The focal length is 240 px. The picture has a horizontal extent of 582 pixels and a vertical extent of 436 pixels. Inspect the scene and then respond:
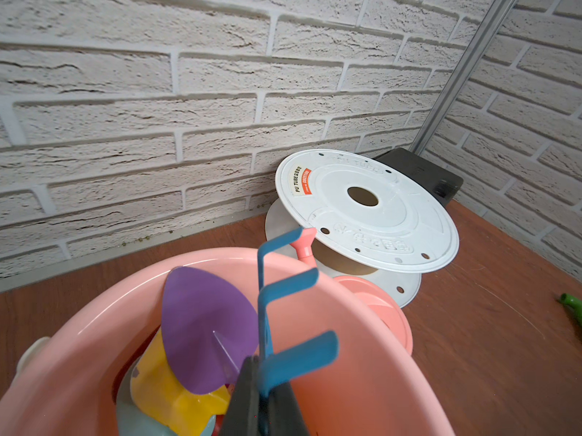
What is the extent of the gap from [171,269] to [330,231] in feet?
0.764

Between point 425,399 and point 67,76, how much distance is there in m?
0.383

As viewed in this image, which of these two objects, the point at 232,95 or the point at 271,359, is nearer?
the point at 271,359

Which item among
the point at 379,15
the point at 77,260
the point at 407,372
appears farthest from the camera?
the point at 379,15

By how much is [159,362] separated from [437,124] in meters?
0.864

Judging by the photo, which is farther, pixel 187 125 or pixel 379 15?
pixel 379 15

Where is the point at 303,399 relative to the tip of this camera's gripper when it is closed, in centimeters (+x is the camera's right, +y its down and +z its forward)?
(2.0, 8.8, 10.8)

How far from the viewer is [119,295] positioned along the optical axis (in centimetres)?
14.1

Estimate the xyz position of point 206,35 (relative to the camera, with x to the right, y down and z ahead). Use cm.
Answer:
(-10.1, -20.2, 28.5)

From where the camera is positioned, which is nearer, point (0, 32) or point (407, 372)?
point (407, 372)

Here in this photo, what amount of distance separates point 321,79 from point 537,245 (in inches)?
25.92

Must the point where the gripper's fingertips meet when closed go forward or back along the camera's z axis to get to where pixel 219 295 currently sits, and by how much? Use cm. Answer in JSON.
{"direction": "forward", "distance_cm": 6.7}

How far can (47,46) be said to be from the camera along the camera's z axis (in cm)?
20.7

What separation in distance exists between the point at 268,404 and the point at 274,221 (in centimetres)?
40.8

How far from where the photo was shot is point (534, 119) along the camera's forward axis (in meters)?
0.624

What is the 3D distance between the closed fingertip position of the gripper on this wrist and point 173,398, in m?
0.081

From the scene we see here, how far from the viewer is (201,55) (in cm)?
29.4

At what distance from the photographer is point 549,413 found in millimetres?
365

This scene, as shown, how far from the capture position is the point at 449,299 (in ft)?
1.516

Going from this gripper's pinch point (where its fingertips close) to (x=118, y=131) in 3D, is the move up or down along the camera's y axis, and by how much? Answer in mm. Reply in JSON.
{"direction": "up", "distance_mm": 153}

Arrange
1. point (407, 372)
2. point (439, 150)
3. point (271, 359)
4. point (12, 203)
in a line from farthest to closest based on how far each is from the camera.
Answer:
point (439, 150) > point (12, 203) > point (407, 372) > point (271, 359)

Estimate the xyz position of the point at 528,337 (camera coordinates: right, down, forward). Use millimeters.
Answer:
(391, 187, 450)

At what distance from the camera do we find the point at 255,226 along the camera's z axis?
0.461 m

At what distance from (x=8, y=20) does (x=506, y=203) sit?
94.1cm

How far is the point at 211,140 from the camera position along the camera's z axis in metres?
0.371

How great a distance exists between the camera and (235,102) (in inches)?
14.11

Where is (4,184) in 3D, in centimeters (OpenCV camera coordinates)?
(-32.1, -3.6, 24.0)
